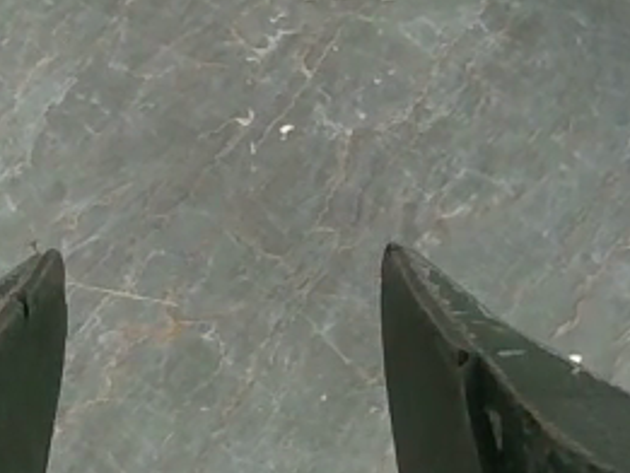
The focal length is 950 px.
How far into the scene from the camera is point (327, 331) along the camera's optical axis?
0.52 meters

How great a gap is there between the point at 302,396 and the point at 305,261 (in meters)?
0.07

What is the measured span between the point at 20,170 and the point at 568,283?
1.032 feet

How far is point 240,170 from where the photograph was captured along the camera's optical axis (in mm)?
544

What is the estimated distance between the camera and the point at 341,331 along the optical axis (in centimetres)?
51.9

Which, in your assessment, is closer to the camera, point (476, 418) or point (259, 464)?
point (476, 418)

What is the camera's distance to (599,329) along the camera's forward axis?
53.3cm

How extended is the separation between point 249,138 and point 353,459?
0.19 metres

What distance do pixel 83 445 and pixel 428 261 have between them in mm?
210

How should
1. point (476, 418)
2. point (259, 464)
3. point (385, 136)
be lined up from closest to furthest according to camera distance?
point (476, 418) → point (259, 464) → point (385, 136)

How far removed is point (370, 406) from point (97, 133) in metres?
0.22

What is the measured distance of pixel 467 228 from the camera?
0.55m

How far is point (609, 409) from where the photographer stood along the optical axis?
0.09 metres

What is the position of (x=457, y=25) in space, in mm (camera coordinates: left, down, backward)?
(-88, -132, -589)

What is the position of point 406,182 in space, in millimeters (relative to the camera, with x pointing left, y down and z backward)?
(-52, -32, -551)

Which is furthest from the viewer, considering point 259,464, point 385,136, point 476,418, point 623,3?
point 623,3

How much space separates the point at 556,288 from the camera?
538 millimetres

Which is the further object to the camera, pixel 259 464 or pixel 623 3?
pixel 623 3

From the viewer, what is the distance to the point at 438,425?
0.366 ft

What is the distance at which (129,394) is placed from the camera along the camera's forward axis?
0.50m

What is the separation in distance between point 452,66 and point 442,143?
0.05 metres

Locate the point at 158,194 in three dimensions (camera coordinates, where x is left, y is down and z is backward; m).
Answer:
(0.090, -0.024, -0.535)
